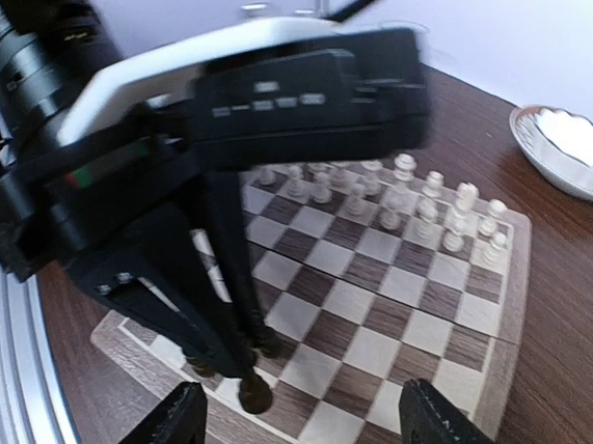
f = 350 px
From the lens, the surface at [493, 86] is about 20.9 in away.
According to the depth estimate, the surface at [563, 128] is 15.0 in from the camera.
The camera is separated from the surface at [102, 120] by 3.3 in.
